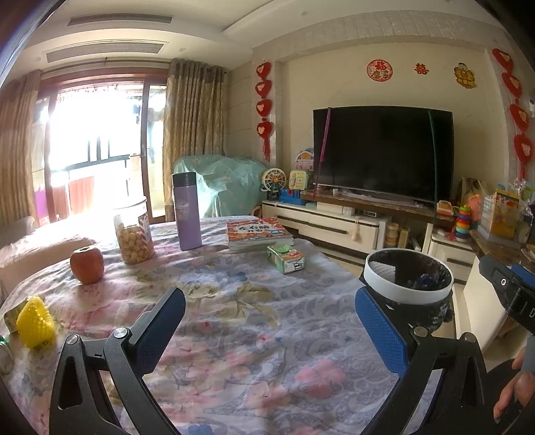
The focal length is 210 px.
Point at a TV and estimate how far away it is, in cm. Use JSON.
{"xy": [378, 148], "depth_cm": 130.3}
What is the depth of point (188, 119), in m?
2.084
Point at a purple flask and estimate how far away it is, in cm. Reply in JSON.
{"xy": [184, 183], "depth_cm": 44.4}
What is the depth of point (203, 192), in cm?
182.7
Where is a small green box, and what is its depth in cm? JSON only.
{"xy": [288, 260], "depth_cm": 38.1}
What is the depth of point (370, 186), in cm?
143.1
